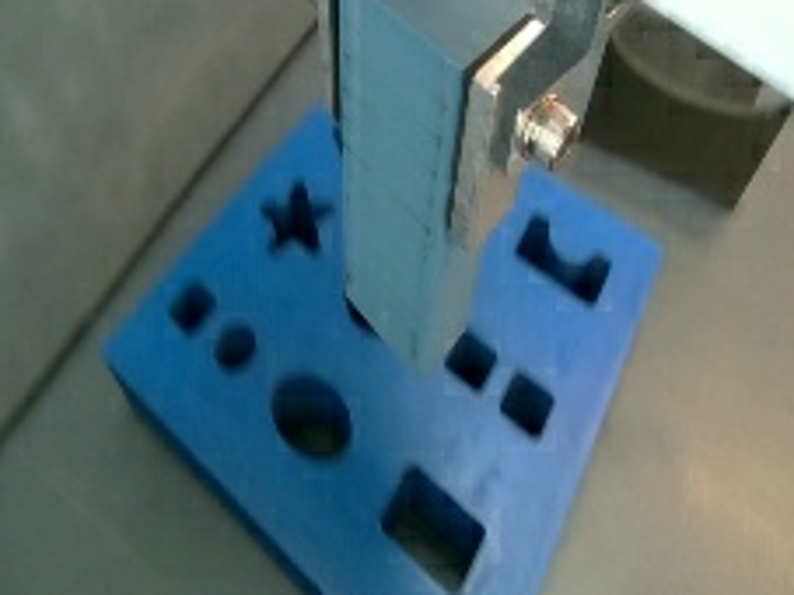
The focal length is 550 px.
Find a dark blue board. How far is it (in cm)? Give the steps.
Location: (424, 512)
Edges: (139, 309), (582, 472)
Span in the image = sqrt((582 - 139)^2 + (472 - 309)^2) = 472 px
True span: about 23.8 cm
Distance from the camera = focal length * true span / span in the image = 550 * 23.8 / 472 = 27.7 cm
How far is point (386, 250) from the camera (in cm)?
16.4
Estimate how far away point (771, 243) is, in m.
0.389
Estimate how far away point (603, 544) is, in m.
0.292
